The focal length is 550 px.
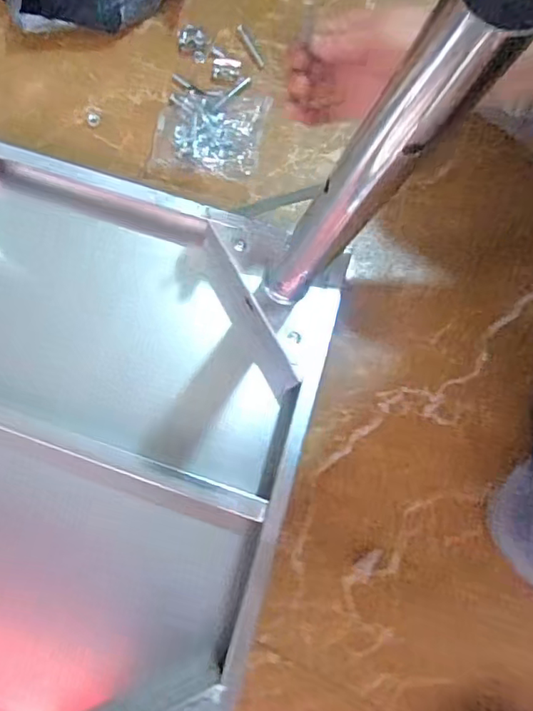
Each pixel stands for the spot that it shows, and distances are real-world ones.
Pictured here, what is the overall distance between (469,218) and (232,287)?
0.795ft

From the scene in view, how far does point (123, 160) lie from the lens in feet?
1.755

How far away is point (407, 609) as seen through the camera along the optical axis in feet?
1.617

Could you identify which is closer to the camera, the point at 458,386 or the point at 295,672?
the point at 295,672

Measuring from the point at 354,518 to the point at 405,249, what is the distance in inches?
9.92

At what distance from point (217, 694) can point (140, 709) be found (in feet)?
0.205

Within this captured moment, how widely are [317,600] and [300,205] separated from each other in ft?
1.159

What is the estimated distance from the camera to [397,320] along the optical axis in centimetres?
54.9

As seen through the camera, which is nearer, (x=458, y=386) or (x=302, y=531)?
(x=302, y=531)

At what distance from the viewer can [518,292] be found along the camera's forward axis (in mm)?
567

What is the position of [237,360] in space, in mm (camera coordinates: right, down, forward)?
(-33, -2, 513)

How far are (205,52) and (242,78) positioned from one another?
2.11 inches

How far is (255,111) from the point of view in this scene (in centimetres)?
55.0

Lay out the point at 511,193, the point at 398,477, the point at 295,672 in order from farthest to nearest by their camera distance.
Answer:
the point at 511,193 → the point at 398,477 → the point at 295,672

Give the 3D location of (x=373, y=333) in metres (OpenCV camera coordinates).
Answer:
(0.090, -0.029, 0.543)

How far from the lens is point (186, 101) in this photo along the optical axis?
556 mm

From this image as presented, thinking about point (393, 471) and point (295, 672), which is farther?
point (393, 471)

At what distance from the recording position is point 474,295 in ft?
1.845

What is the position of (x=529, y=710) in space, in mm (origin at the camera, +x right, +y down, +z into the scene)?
(183, 257, 499)

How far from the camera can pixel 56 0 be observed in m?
0.567

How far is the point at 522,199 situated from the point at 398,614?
395 millimetres

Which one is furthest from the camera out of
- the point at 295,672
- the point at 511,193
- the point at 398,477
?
the point at 511,193

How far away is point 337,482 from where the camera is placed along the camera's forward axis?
50.4 cm
